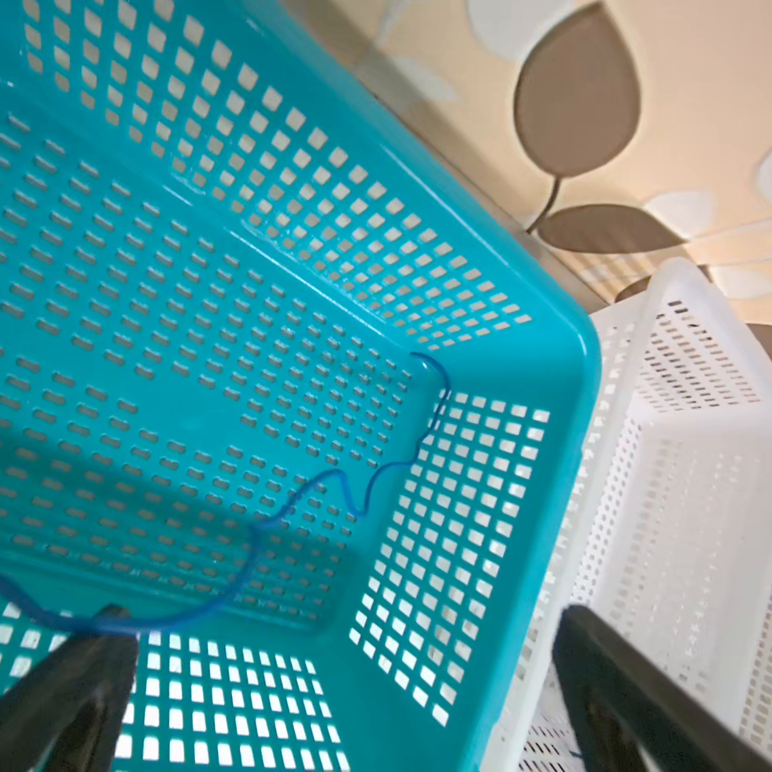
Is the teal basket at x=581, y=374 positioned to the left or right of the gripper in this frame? Right.
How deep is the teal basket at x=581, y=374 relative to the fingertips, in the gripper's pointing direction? Around 0.149 m.
